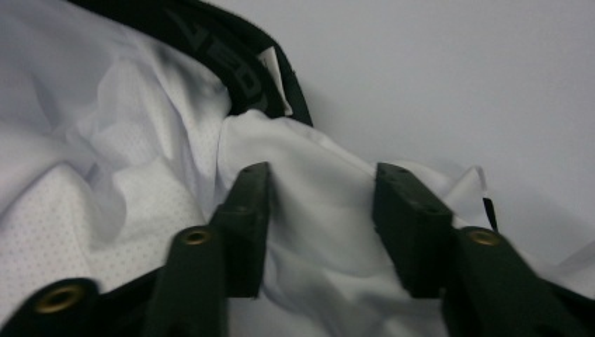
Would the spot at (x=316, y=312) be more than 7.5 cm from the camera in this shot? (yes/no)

yes

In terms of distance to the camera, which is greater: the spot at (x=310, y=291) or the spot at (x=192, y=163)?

The spot at (x=192, y=163) is the farther one.

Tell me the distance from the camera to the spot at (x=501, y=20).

Looks like 16.7 cm.

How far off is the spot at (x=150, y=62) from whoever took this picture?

Maybe 13.1 cm.

